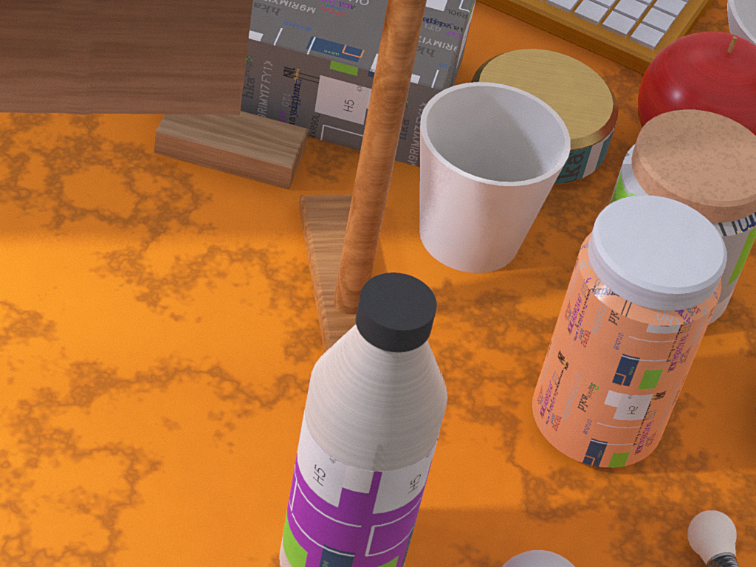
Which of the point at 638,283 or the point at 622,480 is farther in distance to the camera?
the point at 622,480

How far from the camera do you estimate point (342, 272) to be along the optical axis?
886mm

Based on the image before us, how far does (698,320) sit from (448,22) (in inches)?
10.94

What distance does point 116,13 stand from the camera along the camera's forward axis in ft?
2.511

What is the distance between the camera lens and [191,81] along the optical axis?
800mm

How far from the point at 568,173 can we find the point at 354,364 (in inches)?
13.13

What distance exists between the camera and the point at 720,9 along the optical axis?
3.753ft

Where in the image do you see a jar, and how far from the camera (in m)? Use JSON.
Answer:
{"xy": [628, 330], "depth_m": 0.797}

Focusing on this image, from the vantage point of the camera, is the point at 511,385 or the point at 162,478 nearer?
the point at 162,478

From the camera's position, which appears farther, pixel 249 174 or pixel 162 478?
pixel 249 174

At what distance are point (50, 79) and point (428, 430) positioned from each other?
23.3 cm

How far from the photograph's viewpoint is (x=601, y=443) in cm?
85.4

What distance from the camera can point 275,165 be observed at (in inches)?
37.97

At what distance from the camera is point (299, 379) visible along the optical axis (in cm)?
88.5

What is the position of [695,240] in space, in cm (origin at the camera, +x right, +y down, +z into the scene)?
(14.2, -1.9, 80.3)

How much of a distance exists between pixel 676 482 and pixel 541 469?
0.221 ft

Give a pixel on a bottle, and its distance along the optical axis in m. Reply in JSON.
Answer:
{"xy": [368, 434], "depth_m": 0.706}

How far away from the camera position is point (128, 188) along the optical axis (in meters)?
0.959

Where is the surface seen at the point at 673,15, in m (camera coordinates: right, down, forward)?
(0.183, -0.166, 1.106)
